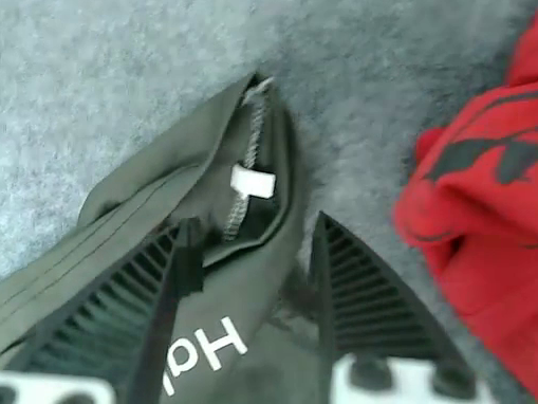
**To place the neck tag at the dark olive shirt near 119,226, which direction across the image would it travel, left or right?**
left

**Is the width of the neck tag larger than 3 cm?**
nope

